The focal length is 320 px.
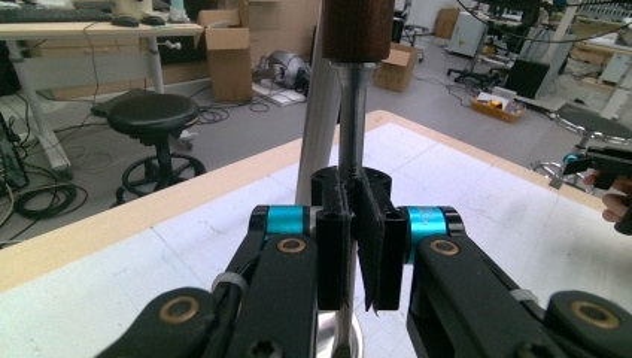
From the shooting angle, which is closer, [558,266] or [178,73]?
[558,266]

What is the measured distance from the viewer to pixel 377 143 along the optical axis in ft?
2.301

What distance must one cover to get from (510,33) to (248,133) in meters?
3.197

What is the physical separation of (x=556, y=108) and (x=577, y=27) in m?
0.967

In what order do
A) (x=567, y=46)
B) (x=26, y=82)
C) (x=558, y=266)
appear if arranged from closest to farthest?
1. (x=558, y=266)
2. (x=26, y=82)
3. (x=567, y=46)

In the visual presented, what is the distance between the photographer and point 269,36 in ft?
9.618

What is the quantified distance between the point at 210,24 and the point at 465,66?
143.29 inches

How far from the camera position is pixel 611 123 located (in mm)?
1785

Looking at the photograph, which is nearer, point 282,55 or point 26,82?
point 26,82

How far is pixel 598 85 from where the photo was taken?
431.3cm

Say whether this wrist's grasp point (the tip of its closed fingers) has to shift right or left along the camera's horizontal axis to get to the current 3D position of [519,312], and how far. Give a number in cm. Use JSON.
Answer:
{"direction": "right", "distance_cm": 2.4}

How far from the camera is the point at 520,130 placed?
2795 mm

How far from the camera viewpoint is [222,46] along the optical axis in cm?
214.0

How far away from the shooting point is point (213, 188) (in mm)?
501

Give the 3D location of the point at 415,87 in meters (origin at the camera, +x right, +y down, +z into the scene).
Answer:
(1.069, -0.993, 3.493)

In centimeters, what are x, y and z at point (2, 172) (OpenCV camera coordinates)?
(-127.9, -2.8, 131.0)

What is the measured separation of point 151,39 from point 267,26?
1350mm

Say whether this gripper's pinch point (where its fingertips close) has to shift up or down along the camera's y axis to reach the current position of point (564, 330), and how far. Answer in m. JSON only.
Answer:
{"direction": "down", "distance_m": 0.016}

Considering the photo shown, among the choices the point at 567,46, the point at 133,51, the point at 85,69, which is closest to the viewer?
the point at 85,69

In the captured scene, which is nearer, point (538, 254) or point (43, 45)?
point (538, 254)

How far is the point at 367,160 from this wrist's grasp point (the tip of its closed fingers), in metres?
0.530

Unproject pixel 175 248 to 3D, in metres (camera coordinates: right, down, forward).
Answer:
(-0.171, 0.084, 0.391)

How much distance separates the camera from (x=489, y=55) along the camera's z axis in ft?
14.885

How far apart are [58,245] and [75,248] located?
0.067ft

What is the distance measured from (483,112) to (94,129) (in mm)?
3118

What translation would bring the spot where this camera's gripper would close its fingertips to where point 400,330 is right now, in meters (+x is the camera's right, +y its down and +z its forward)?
(0.079, 0.152, 0.225)

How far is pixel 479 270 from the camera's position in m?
0.063
